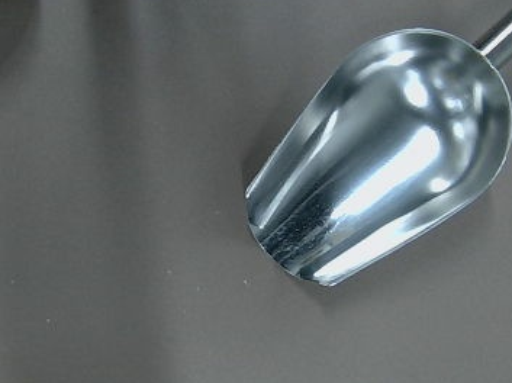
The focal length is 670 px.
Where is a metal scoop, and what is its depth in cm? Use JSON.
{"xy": [385, 158], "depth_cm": 36.3}
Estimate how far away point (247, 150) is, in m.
0.387
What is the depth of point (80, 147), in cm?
39.0
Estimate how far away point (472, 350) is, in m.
0.379
